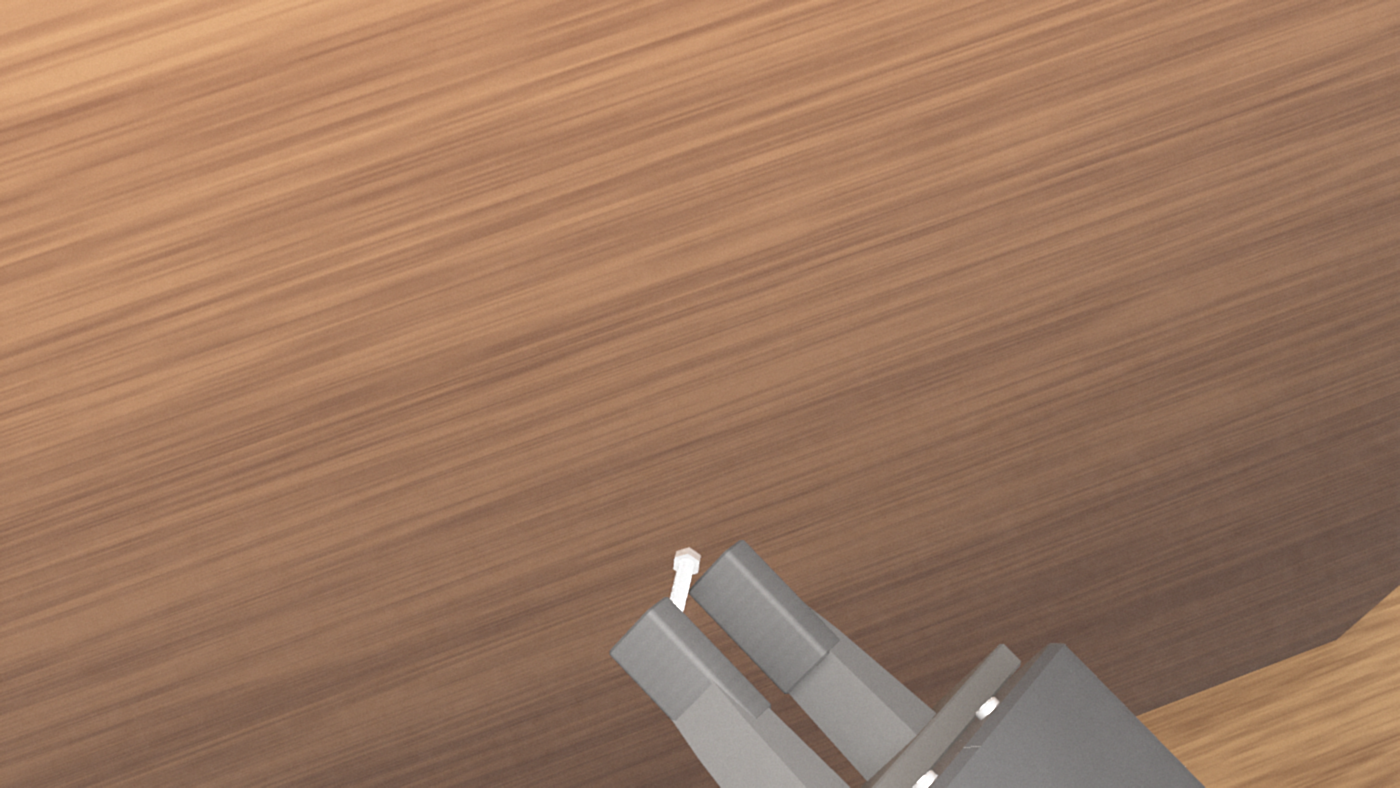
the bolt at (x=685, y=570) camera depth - 17.0 in
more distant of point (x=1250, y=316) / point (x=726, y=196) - Point (x=1250, y=316)
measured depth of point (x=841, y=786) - 15.9 in
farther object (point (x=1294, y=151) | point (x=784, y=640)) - Point (x=1294, y=151)
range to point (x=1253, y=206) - 24.6 in
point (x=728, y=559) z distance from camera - 17.1 in
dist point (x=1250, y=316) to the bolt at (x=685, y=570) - 13.8 in
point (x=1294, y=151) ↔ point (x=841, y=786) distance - 10.6 in
